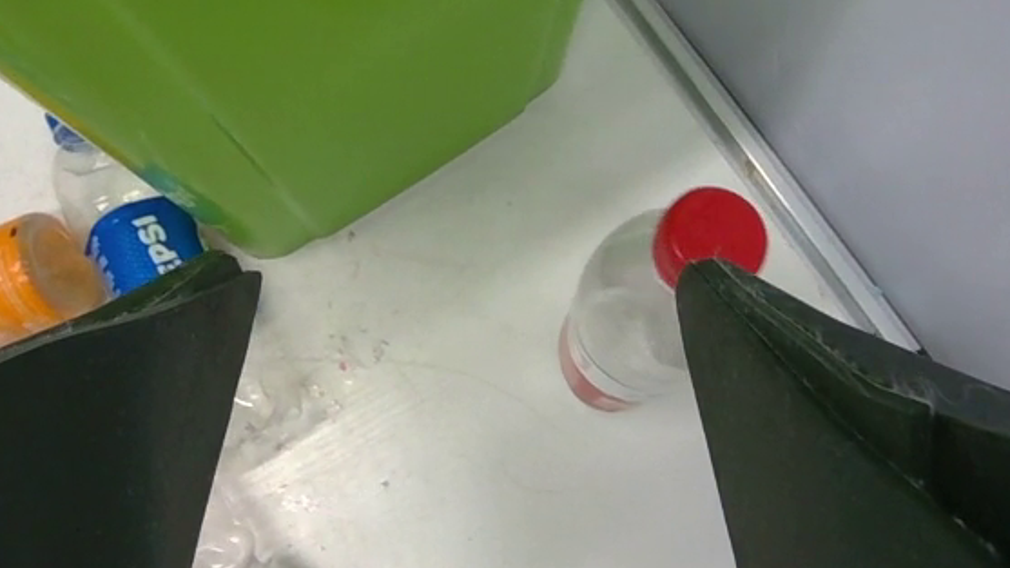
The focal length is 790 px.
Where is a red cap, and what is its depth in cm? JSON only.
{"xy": [709, 225], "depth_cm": 22.8}
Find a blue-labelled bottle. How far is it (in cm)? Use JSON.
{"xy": [138, 229], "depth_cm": 40.7}
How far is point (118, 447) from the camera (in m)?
0.095
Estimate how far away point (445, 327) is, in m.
0.446
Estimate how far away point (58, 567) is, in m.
0.082
